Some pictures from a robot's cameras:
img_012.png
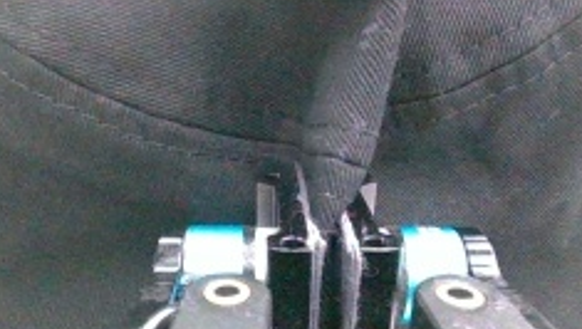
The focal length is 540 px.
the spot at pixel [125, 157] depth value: 10 cm
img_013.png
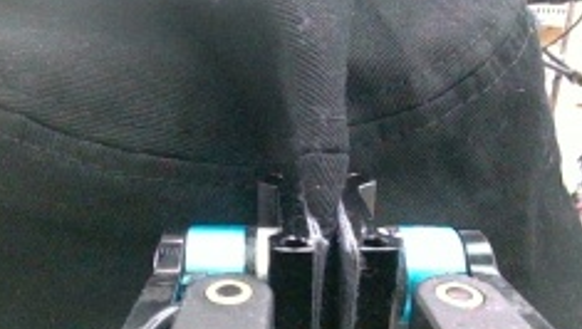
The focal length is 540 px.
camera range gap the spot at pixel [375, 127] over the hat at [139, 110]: 2 cm
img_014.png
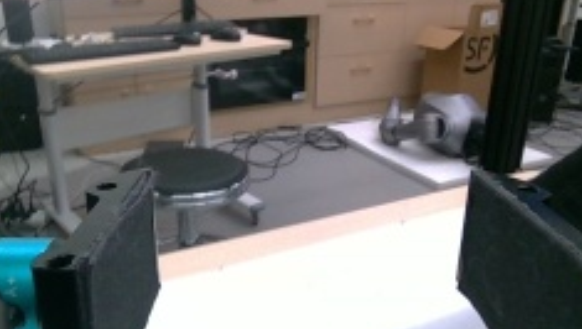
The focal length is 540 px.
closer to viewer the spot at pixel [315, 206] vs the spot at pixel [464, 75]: the spot at pixel [315, 206]
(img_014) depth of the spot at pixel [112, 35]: 183 cm
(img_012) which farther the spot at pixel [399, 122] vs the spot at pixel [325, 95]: the spot at pixel [399, 122]
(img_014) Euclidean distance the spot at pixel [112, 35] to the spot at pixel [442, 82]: 201 cm
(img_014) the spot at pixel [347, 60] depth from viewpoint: 311 cm
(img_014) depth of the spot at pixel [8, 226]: 184 cm
